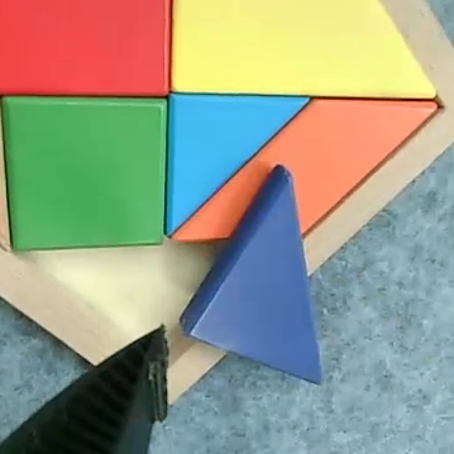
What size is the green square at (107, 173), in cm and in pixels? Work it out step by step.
Real size ≈ 3.5 cm
Endpoints: (6, 173), (163, 173)
Size in pixels = 163 - 6 = 157 px
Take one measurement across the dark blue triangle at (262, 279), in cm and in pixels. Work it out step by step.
Real size ≈ 2.8 cm
Endpoints: (199, 289), (307, 273)
Size in pixels = √((307 - 199)² + (289 - 273)²) = 109 px
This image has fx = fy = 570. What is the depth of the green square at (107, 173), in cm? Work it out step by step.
Depth = focal length × real size / size in pixels = 570 × 3.5 / 157 = 12.7 cm
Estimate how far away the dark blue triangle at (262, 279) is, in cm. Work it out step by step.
Depth = focal length × real size / size in pixels = 570 × 2.8 / 109 = 14.6 cm
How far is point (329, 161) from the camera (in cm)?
14.4
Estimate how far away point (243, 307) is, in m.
0.14
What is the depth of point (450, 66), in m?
0.14
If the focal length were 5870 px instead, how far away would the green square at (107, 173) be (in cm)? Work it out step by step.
Depth = focal length × real size / size in pixels = 5870 × 3.5 / 157 = 130.9 cm
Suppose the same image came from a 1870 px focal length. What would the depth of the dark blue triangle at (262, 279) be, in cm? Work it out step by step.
Depth = focal length × real size / size in pixels = 1870 × 2.8 / 109 = 48.0 cm
